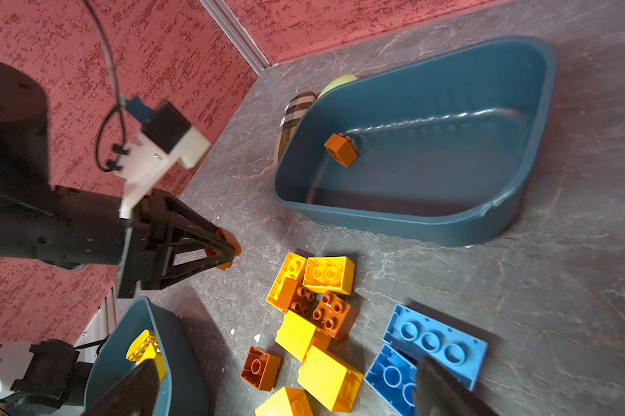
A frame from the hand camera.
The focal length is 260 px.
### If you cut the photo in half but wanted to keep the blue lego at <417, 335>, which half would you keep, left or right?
right

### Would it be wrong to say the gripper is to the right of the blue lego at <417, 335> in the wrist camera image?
yes

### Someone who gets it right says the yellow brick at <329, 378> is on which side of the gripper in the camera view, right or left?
right

